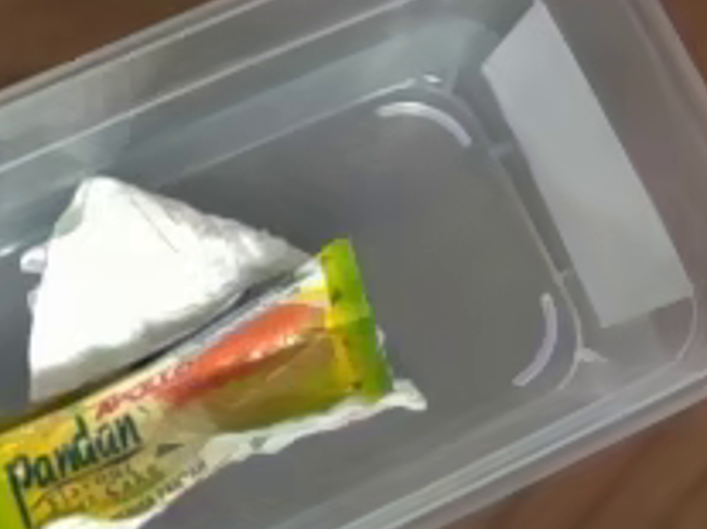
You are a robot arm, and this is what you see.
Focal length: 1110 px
the spot at pixel (x=73, y=520) depth (from camera) (centimetres) = 29.7
the spot at pixel (x=165, y=240) to the spot at pixel (x=73, y=520) straight line (centimetres) = 8.2
range offset the spot at pixel (x=643, y=407) behind the spot at pixel (x=165, y=240) (centimetres) = 6.1
the spot at pixel (x=367, y=196) z-depth (centimetres) = 37.2
range to the spot at pixel (x=657, y=39) (centimetres) = 33.8
